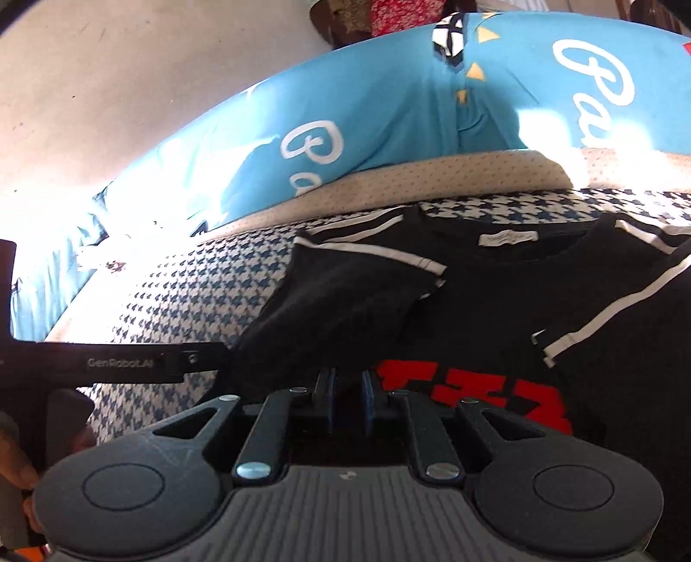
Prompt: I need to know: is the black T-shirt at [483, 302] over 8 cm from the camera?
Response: yep

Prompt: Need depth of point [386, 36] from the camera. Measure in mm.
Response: Its depth is about 253 mm.

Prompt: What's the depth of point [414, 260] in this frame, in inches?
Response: 8 in.

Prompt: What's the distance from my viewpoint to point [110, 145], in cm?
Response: Roughly 60 cm from the viewpoint.

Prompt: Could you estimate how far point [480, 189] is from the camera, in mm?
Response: That's 262 mm.

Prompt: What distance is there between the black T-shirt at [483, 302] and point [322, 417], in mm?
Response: 130 mm or so.

